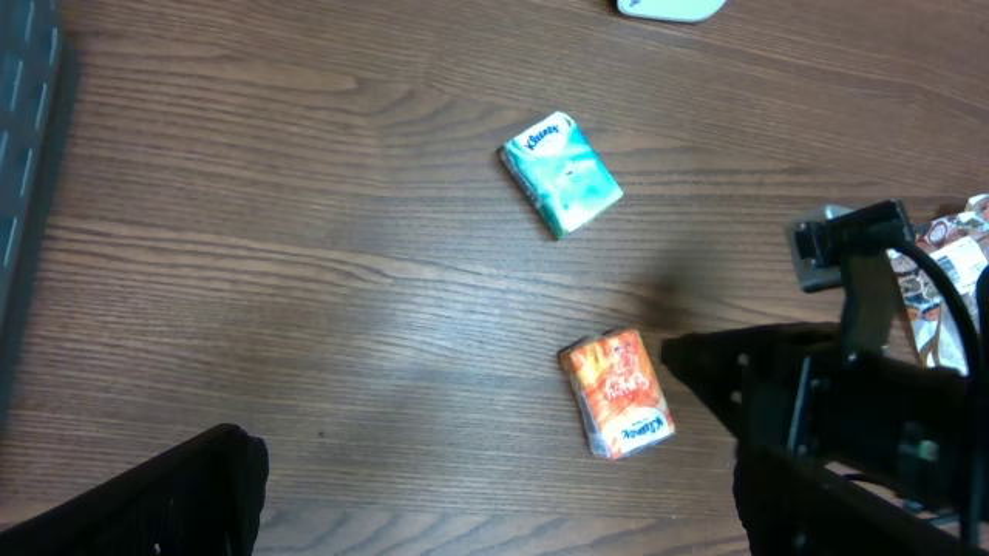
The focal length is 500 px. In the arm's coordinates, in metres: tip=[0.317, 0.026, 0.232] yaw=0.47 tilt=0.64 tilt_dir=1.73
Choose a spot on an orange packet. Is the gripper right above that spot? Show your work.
Orange packet: pixel (606, 363)
Spot straight below the gripper: (412, 384)
Offset right in the picture ≈ 0.123 m
Offset up in the picture ≈ 0.015 m
Picture right, in the arm's axes = (cos(yaw), sin(yaw)) = (cos(0.47), sin(0.47)) = (0.892, 0.453)
Picture up, in the arm's axes = (-sin(yaw), cos(yaw)) = (-0.453, 0.892)
Move = offset right · picture right + offset up · picture up = 0.123 · (0.892, 0.453) + 0.015 · (-0.453, 0.892) = (0.103, 0.069) m
Goal = tip + move = (0.317, 0.026) + (0.103, 0.069) = (0.420, 0.095) m
Distance to move = √(0.103² + 0.069²) = 0.124 m
Lined up (within 0.02 m)? 0.124 ≥ 0.02, so no
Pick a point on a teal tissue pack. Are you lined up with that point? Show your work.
Teal tissue pack: pixel (567, 184)
Spot straight below the gripper: (412, 384)
Offset right in the picture ≈ 0.097 m
Offset up in the picture ≈ 0.132 m
Picture right, in the arm's axes = (cos(yaw), sin(yaw)) = (cos(0.47), sin(0.47)) = (0.892, 0.453)
Picture up, in the arm's axes = (-sin(yaw), cos(yaw)) = (-0.453, 0.892)
Move = offset right · picture right + offset up · picture up = 0.097 · (0.892, 0.453) + 0.132 · (-0.453, 0.892) = (0.027, 0.162) m
Goal = tip + move = (0.317, 0.026) + (0.027, 0.162) = (0.344, 0.188) m
Distance to move = √(0.027² + 0.162²) = 0.164 m
Lined up (within 0.02 m)? 0.164 ≥ 0.02, so no
